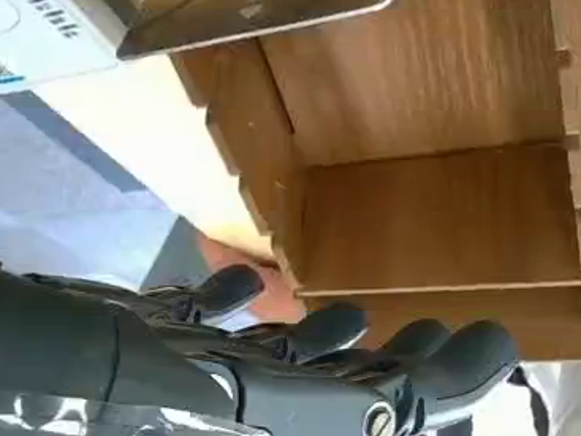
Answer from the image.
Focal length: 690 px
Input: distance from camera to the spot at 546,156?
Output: around 23.3 centimetres
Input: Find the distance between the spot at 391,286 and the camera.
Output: around 23.3 centimetres
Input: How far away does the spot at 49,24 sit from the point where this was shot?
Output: around 26.4 centimetres
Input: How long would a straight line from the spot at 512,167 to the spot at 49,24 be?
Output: around 18.2 centimetres
